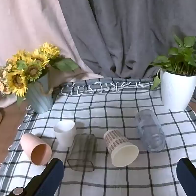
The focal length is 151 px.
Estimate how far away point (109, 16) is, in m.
0.462
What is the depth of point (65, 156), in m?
0.412
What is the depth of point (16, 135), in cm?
48.6
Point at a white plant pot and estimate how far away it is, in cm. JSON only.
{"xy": [177, 90], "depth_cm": 47.6}
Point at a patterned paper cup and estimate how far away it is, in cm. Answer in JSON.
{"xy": [121, 151], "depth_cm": 35.1}
